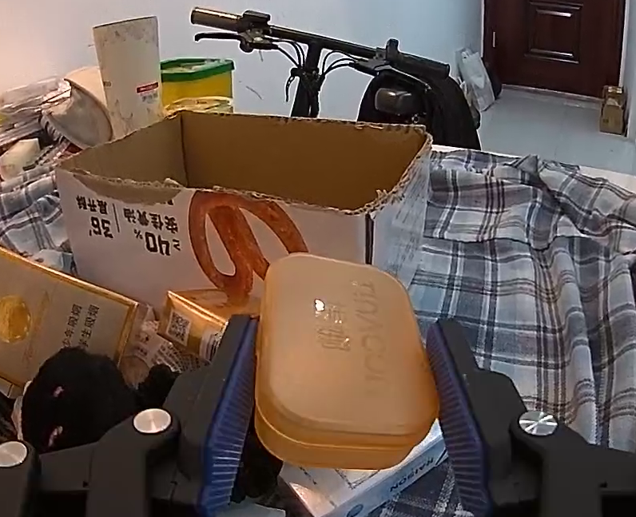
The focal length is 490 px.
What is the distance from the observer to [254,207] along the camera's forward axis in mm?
219

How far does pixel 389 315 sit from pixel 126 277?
21.7 centimetres

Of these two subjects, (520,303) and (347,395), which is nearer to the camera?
(347,395)

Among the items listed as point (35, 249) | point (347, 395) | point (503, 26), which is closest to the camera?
point (347, 395)

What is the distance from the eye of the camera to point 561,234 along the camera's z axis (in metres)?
0.344

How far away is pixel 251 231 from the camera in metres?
0.227

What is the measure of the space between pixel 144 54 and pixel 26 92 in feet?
0.738

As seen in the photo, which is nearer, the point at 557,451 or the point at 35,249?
the point at 557,451

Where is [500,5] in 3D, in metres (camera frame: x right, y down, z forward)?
(1.511, -2.066, 3.465)

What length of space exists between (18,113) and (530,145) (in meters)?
2.751

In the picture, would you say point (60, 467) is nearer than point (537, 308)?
Yes

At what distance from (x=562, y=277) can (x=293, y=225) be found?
0.642ft

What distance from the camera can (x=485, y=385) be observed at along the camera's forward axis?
90 mm

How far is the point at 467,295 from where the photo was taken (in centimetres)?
31.2

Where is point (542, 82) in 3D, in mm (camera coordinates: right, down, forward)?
(1886, -1437, 3611)

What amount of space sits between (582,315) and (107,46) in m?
0.550

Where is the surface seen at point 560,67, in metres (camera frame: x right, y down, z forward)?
(2.006, -1.537, 3.475)

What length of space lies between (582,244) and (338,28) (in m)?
1.647

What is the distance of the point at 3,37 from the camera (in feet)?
2.347

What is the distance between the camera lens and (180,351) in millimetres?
195

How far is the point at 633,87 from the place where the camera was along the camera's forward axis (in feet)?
8.893

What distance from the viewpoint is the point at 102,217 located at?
0.279 m

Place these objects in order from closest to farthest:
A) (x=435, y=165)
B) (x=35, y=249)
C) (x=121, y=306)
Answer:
(x=121, y=306) < (x=35, y=249) < (x=435, y=165)
